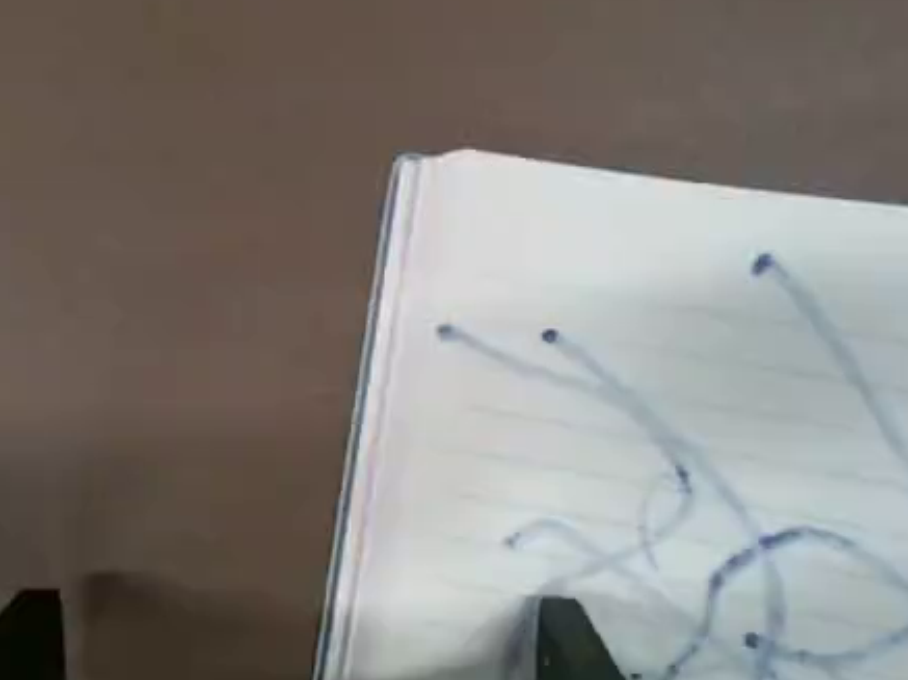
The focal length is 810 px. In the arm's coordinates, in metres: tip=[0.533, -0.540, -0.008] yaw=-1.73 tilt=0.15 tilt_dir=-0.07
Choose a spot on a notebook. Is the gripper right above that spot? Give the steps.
Notebook: at (701, 410)
Spot straight below the gripper: (304, 605)
Gap right in the image ≈ 0.072 m
Gap up in the image ≈ 0.039 m
Image right, in the arm's axes = (cos(yaw), sin(yaw)) = (cos(-1.73), sin(-1.73)) = (-0.159, -0.987)
Image up, in the arm's axes = (-sin(yaw), cos(yaw)) = (0.987, -0.159)
Move = gap right × image right + gap up × image up = 0.072 × (-0.159, -0.987) + 0.039 × (0.987, -0.159) = (0.027, -0.077) m
Target = tip + move = (0.533, -0.540) + (0.027, -0.077) = (0.560, -0.617) m
Distance to move = √(0.027² + (-0.077)²) = 0.082 m
Lined up (within 0.02 m)? 0.082 ≥ 0.02, so no
